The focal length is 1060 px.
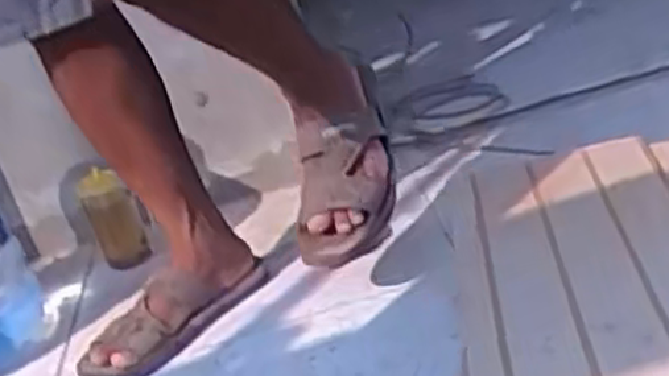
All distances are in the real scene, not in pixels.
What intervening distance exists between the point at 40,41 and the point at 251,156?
0.590 metres

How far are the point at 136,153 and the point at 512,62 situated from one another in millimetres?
1146

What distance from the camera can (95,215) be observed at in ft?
5.678

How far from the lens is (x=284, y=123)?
5.549ft

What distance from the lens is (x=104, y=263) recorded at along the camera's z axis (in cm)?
171.6

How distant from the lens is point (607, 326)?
0.861 metres

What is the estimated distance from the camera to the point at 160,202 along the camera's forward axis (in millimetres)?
1363

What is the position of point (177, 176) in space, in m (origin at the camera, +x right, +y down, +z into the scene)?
(-0.198, -0.014, 1.378)

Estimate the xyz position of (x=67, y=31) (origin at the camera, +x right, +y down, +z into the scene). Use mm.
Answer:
(-308, -181, 1286)

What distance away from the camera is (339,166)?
1.255m

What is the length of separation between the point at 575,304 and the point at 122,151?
0.679m

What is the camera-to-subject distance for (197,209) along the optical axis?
1.409 metres

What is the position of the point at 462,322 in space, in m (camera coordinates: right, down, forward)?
(0.137, 0.144, 1.119)

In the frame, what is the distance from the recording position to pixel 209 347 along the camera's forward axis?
128.7cm

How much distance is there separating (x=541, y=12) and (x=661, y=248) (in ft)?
5.596

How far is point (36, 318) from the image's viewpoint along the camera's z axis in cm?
152.1
